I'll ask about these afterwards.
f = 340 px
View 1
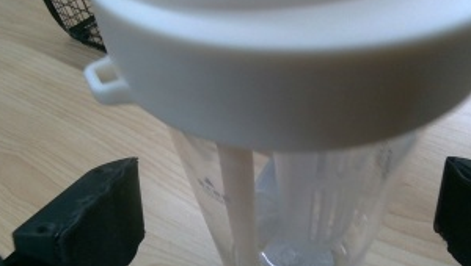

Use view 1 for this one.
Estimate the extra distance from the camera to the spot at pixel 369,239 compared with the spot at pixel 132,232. Approx. 101 mm
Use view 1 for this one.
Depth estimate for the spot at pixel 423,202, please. Approx. 203 mm
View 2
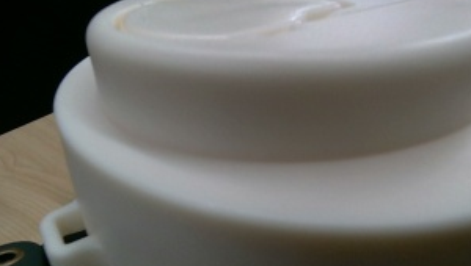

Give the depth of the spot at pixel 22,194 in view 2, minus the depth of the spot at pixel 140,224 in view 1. 315 mm
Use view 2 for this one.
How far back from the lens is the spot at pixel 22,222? Approx. 363 mm
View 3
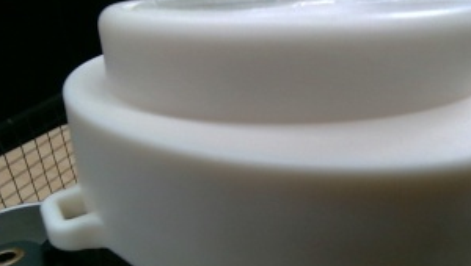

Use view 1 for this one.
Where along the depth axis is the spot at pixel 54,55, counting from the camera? Approx. 367 mm
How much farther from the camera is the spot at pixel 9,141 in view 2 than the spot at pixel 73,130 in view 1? 217 mm
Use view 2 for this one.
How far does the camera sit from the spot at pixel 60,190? Approx. 405 mm
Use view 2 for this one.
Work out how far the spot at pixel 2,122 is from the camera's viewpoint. Approx. 621 mm
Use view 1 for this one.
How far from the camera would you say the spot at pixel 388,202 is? Approx. 196 mm
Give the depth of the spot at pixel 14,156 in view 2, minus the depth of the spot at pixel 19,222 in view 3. 279 mm
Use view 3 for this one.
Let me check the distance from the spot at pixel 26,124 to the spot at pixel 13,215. Approx. 365 mm
